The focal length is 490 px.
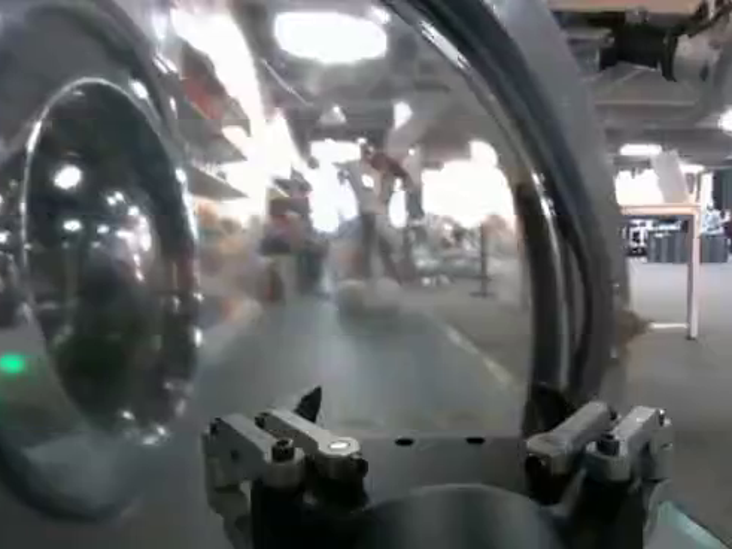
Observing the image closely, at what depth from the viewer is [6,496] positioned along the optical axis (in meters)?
0.41

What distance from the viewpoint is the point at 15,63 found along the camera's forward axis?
446 millimetres

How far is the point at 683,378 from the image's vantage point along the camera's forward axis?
2.04 metres

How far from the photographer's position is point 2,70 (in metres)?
0.43

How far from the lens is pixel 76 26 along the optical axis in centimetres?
52.8

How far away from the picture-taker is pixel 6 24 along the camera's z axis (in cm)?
43.2

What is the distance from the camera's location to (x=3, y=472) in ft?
1.33

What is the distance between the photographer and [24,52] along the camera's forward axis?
1.495 ft
